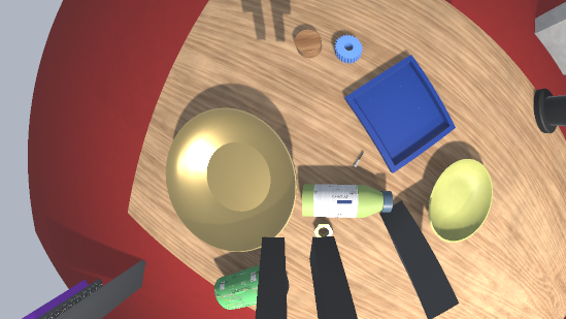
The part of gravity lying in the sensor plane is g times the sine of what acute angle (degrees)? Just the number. 13
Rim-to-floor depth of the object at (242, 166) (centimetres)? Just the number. 5.2
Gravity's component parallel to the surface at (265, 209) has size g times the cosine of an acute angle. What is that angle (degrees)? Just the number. 61
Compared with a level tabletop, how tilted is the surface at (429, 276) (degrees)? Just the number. 59
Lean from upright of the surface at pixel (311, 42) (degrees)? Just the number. 90
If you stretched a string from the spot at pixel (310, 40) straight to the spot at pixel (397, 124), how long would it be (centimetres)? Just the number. 17.0
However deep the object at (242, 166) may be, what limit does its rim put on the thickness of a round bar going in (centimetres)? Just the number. 20.7
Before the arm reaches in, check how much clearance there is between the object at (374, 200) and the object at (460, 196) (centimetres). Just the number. 6.0
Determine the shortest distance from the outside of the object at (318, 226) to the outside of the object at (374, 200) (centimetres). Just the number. 1.8
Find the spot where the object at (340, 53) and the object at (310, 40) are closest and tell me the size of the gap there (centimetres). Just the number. 1.9
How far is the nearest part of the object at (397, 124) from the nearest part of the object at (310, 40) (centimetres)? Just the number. 7.6
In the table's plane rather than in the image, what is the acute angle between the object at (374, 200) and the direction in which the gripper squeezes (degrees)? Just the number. 2
